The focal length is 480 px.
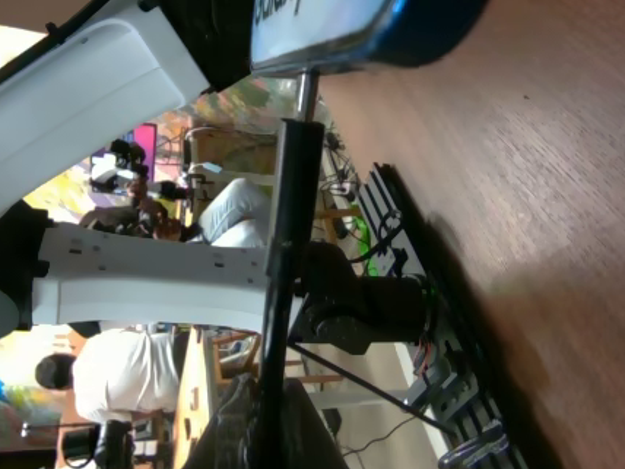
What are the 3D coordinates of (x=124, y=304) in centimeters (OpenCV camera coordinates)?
(-14.2, 5.3, 34.9)

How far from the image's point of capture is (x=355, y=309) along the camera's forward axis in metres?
0.42

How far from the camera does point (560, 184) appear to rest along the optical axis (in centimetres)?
36.7

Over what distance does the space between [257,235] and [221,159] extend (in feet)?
3.93

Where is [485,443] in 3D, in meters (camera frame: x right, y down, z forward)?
(0.138, 0.167, 0.393)

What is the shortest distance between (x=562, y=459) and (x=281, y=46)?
1.259 feet

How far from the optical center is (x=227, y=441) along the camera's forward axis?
0.07 m

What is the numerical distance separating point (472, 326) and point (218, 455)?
1.361ft

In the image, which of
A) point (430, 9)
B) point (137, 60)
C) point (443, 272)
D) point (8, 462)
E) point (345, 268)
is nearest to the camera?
point (430, 9)

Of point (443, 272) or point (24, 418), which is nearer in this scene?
point (443, 272)

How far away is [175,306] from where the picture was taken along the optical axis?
1.199ft

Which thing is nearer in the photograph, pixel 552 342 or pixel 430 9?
pixel 430 9

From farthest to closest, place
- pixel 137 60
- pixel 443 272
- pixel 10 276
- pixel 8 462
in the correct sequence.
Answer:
1. pixel 8 462
2. pixel 443 272
3. pixel 10 276
4. pixel 137 60

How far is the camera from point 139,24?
228 millimetres

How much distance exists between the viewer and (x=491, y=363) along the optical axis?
1.371 ft

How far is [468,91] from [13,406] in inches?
190.57

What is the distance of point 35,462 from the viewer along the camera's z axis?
447.1cm

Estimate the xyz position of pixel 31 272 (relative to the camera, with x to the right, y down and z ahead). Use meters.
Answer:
(-0.192, 0.026, 0.308)

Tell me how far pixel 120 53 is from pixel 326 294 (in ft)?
0.81

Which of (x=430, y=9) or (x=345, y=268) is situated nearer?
(x=430, y=9)

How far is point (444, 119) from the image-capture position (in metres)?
0.50

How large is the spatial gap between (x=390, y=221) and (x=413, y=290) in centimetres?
11.1

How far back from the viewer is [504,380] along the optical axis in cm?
40.6
